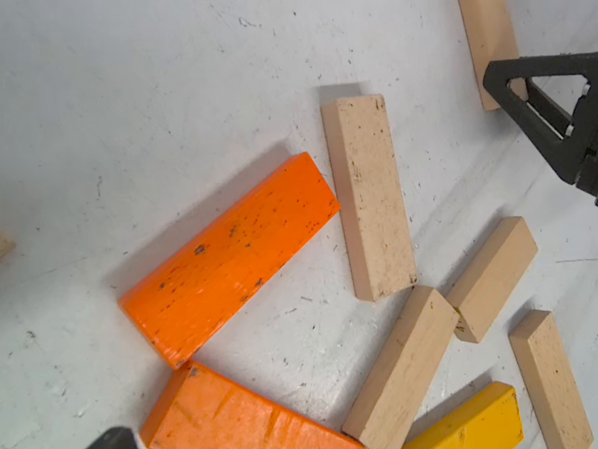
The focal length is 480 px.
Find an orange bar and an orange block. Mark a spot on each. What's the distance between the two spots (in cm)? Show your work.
Orange bar: pixel (214, 425), depth ≈ 17.2 cm
Orange block: pixel (186, 300), depth ≈ 17.1 cm
Offset across the image ≈ 4.3 cm
Depth offset = 17.2 - 17.1 = 0.1 cm
Total distance = √(offset across the image² + depth offset²) = √(4.3² + 0.1²) = 4.3 cm
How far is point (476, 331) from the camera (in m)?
0.26
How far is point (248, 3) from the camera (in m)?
0.21
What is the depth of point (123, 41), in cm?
17.9
